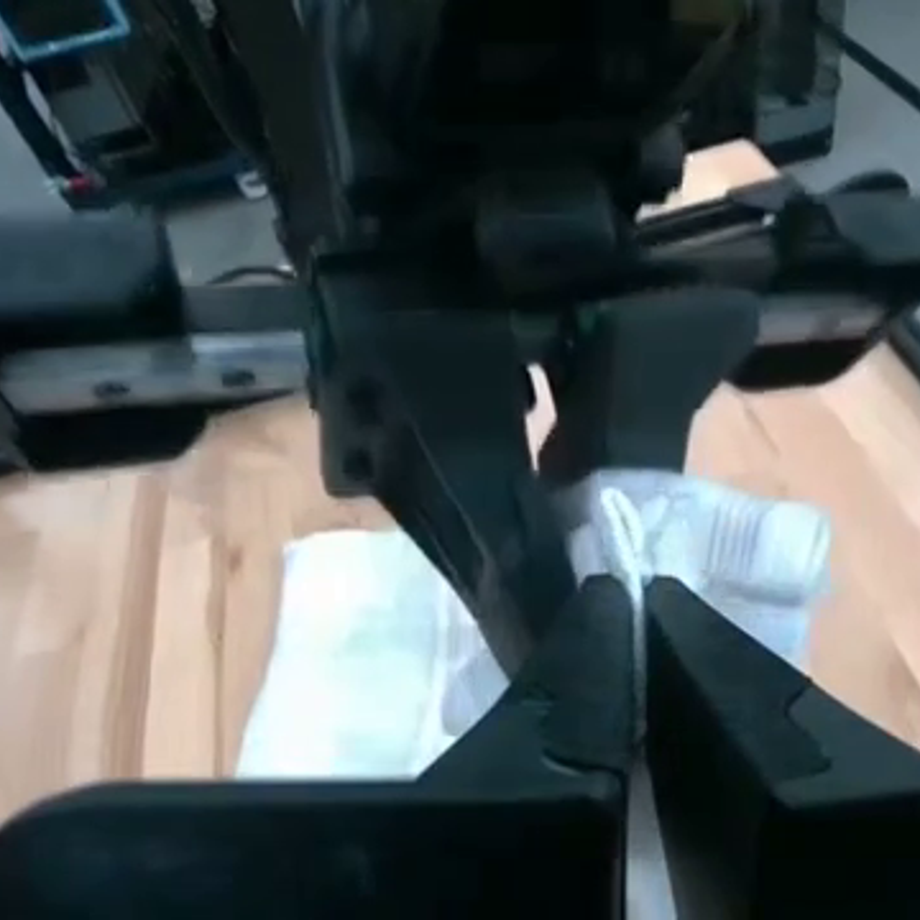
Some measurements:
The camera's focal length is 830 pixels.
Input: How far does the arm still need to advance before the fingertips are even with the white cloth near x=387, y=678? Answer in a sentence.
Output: In the gripper's forward direction, the gap from the tips to the white cloth near x=387, y=678 measures 31.1 centimetres.
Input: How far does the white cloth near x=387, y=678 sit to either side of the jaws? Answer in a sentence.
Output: For the fingers to line up with the white cloth near x=387, y=678, the hand should shift 11.4 centimetres to the left.
